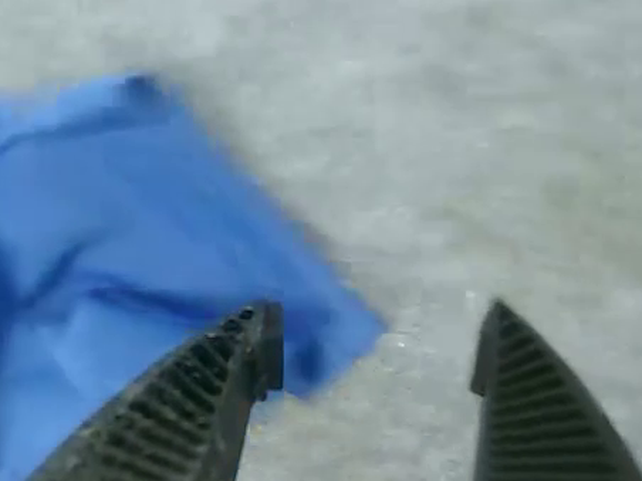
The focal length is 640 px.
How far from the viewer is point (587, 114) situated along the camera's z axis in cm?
16.6

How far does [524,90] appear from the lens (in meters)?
0.165

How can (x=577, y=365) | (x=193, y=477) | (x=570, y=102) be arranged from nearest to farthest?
1. (x=193, y=477)
2. (x=570, y=102)
3. (x=577, y=365)

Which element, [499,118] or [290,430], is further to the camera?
[290,430]

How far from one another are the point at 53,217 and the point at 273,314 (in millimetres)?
88

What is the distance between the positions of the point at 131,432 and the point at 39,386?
0.122 m

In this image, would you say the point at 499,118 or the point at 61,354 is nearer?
the point at 499,118

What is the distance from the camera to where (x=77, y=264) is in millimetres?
187

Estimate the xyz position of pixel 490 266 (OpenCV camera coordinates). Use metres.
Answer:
(0.048, 0.007, 0.181)

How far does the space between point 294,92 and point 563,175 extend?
2.93 inches

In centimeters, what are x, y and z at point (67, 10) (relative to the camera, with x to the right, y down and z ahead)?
(-6.5, -5.9, 16.5)

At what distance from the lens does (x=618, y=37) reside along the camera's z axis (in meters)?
0.160

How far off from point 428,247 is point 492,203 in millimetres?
21

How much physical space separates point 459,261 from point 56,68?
0.395 feet

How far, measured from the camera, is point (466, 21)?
0.527ft

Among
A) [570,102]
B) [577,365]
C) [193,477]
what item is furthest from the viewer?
[577,365]

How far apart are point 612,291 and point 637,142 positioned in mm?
42

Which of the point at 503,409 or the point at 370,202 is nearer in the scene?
the point at 503,409

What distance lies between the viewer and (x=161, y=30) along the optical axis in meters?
0.165

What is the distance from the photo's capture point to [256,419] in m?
0.200

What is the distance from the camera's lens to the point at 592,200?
0.173 meters

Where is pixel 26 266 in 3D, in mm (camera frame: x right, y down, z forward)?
(-85, 7, 187)

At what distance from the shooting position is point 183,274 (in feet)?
0.610
